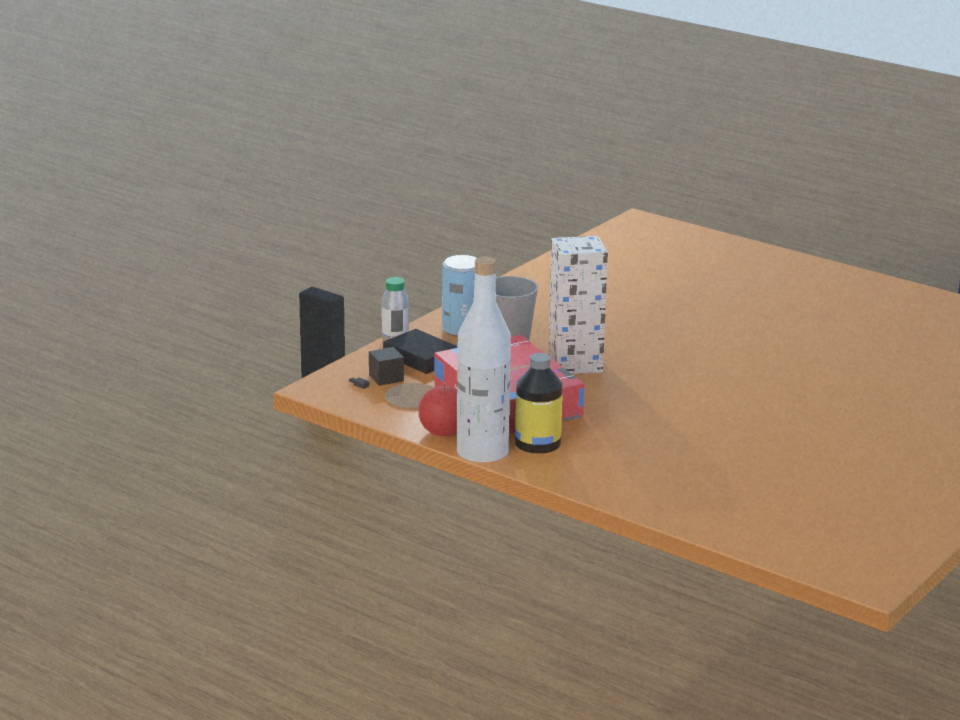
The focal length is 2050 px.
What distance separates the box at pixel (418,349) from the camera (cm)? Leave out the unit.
327
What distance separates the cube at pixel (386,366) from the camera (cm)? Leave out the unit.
320
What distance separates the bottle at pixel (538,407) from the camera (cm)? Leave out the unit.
297
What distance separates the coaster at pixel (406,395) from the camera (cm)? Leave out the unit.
317
